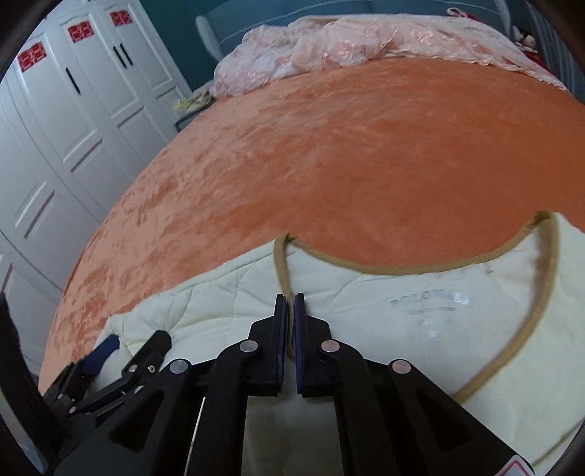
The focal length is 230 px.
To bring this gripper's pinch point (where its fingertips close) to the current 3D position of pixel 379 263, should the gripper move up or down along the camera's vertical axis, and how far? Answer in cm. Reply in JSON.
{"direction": "up", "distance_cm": 2.7}

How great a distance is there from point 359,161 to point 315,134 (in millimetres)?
95

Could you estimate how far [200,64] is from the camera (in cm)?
108.5

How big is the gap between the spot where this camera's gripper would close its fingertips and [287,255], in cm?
3.7

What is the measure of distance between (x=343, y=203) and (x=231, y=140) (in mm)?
290

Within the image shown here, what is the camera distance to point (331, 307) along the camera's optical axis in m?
0.114

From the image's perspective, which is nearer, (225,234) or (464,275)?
(464,275)

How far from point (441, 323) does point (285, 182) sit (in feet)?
0.589

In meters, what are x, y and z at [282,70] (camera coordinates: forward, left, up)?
(0.666, 0.037, 0.665)

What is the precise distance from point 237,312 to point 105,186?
3.936 ft

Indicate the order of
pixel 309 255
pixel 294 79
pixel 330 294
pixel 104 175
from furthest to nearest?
pixel 104 175
pixel 294 79
pixel 309 255
pixel 330 294

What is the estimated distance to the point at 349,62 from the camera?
0.539 meters

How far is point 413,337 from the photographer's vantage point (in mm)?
82

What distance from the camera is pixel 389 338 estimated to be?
0.089m

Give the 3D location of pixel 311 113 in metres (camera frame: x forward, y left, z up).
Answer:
(0.319, -0.031, 0.214)

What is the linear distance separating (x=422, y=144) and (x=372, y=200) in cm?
9.6

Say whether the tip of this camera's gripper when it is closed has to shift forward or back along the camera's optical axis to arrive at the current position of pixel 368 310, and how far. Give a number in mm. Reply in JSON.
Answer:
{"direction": "back", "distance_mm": 25}

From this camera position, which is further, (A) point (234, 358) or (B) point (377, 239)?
(B) point (377, 239)

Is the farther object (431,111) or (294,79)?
(294,79)

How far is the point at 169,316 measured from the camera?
0.147 metres

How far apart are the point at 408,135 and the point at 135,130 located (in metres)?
1.409

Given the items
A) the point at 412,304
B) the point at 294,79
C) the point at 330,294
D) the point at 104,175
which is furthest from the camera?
the point at 104,175

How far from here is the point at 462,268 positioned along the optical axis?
3.71 inches

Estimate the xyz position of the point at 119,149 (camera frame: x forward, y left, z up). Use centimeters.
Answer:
(88.0, 94.0, 52.7)

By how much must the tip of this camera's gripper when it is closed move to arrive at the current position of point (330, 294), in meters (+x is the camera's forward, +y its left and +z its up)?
(-0.010, -0.019, 0.011)

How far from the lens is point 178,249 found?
8.36 inches

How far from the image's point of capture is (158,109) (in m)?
1.092
